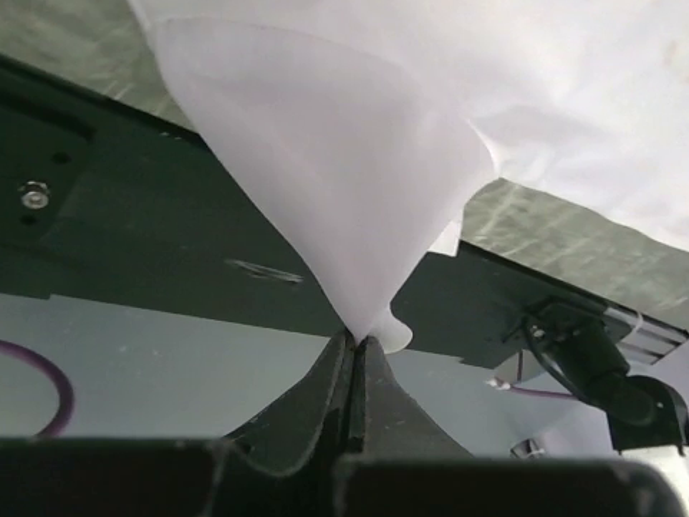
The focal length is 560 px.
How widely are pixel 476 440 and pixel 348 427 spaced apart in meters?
0.756

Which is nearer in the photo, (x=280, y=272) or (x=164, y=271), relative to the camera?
(x=164, y=271)

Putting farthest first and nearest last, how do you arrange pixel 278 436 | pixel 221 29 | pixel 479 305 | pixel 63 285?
pixel 479 305
pixel 63 285
pixel 221 29
pixel 278 436

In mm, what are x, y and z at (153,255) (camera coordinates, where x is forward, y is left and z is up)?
(321, 106, 1)

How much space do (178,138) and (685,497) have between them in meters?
0.484

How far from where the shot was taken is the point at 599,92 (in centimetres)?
33.6

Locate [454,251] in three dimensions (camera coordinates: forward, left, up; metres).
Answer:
(0.411, -0.082, 0.005)

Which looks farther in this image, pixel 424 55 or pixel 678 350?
pixel 678 350

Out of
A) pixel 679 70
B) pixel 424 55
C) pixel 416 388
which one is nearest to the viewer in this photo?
pixel 424 55

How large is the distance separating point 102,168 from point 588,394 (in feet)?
1.538

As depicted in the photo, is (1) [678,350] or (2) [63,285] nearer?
(2) [63,285]

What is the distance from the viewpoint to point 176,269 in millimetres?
334

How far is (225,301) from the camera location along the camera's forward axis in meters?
0.369

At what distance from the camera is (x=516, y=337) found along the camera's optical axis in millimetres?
554

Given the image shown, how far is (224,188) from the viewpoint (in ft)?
0.996

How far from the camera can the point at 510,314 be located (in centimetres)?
51.8

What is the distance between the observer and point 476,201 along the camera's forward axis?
15.00 inches

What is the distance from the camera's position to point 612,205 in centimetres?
43.4

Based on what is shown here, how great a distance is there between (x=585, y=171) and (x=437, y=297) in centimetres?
14.8

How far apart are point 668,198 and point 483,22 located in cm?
27.6

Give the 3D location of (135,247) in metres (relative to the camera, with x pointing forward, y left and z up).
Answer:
(0.312, 0.113, 0.006)

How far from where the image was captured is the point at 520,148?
1.156ft

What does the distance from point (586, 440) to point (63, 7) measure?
2.863 ft
